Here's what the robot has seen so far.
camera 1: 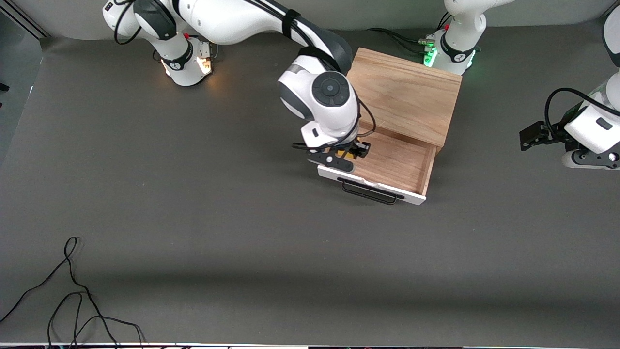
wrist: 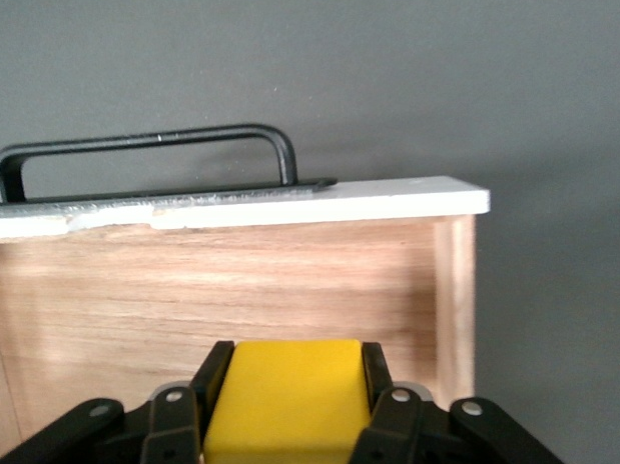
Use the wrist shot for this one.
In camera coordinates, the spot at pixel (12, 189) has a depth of twenty-one centimetres.
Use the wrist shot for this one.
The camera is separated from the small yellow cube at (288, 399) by twelve centimetres.
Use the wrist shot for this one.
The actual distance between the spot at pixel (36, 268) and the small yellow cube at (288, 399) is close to twenty-two centimetres.
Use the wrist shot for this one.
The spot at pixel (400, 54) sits thirty centimetres from the camera.
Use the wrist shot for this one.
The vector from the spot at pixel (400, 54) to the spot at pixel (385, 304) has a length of twenty centimetres.
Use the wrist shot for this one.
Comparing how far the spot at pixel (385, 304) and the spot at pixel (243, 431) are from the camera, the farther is the spot at pixel (385, 304).
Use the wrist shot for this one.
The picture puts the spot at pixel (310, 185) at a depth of eighteen centimetres.
